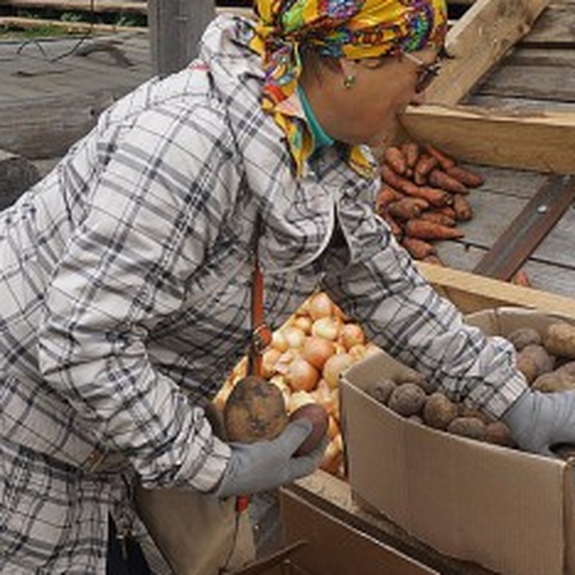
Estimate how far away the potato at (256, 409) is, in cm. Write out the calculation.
Edge pixels: (254, 375), (254, 443)
Physical size ~ 12.2 cm
Size in pixels = 443 - 375 = 68 px
Focal length ~ 1290 px
Distance from the camera = focal length * physical size / size in pixels = 1290 * 12.2 / 68 = 231.4 cm
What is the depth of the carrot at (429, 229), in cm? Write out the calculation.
Edge pixels: (402, 226), (463, 235)
Physical size ~ 20.9 cm
Size in pixels = sqrt((463 - 402)**2 + (235 - 226)**2) = 62 px
Distance from the camera = focal length * physical size / size in pixels = 1290 * 20.9 / 62 = 434.9 cm
